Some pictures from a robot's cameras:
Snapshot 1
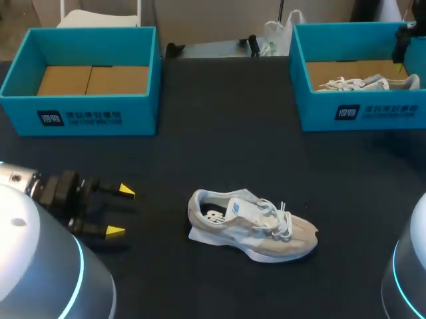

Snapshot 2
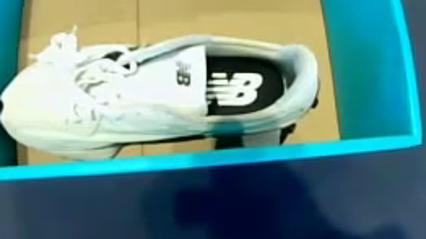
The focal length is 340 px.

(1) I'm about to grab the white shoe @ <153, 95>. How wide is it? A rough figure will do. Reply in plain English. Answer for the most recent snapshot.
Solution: I'd put it at 75 mm.
